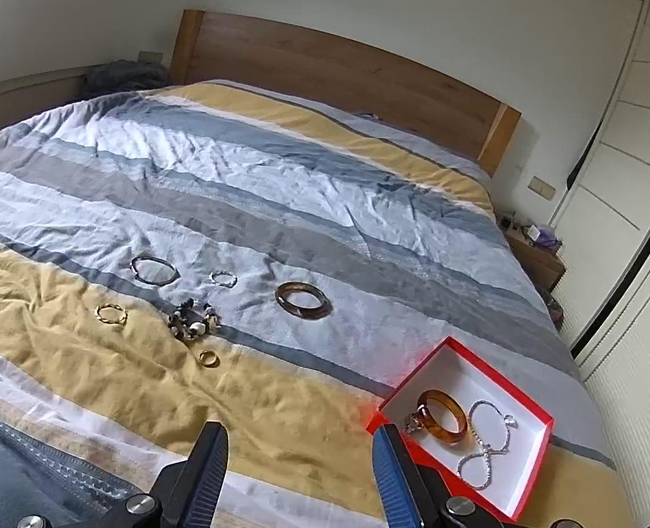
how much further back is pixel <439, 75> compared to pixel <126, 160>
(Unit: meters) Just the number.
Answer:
0.9
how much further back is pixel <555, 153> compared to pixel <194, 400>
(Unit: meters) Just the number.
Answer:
1.5
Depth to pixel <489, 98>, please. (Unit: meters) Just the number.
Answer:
1.7
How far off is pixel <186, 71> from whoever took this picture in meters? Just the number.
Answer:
1.9
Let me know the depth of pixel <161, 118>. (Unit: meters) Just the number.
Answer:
1.2
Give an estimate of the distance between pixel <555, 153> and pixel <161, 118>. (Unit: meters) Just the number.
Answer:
2.0
